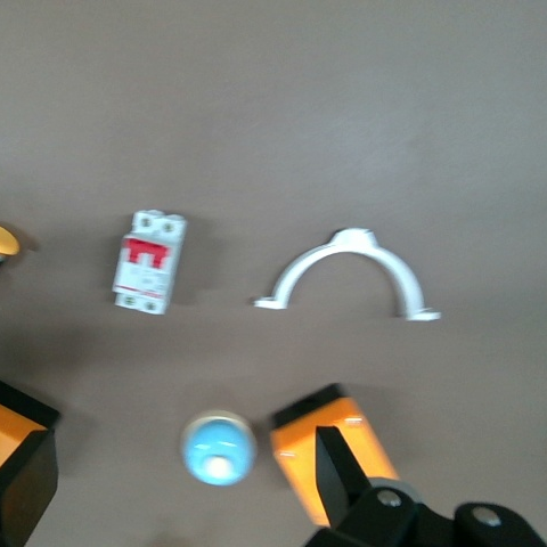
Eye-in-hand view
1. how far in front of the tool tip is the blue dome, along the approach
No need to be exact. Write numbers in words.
twenty centimetres
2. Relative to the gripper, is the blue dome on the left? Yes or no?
no
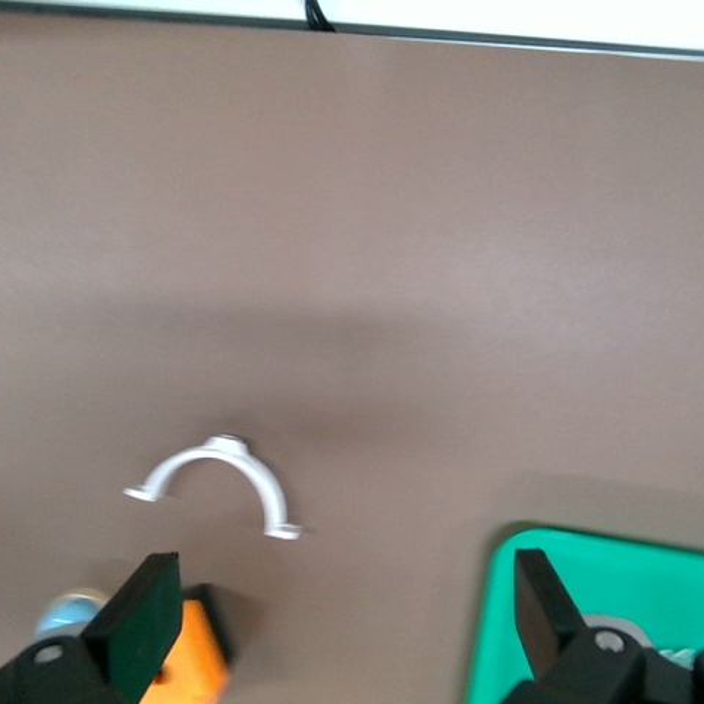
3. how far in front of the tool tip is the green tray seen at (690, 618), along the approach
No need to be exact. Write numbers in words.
twenty-nine centimetres
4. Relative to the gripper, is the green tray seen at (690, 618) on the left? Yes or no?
no
